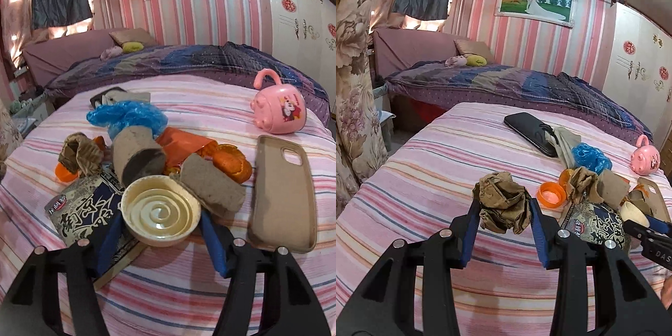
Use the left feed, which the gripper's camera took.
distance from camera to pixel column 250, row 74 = 575 mm.
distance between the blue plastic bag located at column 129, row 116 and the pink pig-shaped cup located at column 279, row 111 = 194 mm.
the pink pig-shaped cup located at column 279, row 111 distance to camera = 165 mm.
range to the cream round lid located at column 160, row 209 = 117 mm.
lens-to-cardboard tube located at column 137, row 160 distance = 129 mm.
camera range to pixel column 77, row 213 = 124 mm.
